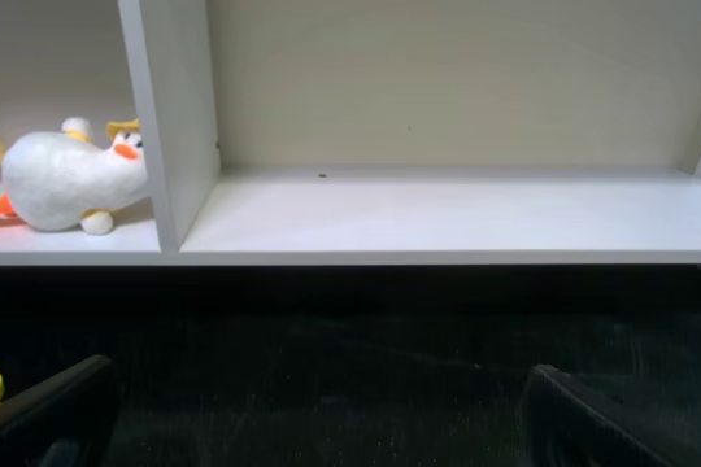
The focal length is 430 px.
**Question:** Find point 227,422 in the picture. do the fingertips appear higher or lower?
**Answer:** higher

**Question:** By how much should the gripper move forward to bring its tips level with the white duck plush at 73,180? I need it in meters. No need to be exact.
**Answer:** 0.22 meters

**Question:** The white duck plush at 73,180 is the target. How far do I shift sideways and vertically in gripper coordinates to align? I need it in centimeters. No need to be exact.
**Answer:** left: 19 centimeters / down: 4 centimeters

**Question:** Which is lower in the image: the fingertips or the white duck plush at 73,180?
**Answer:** the fingertips

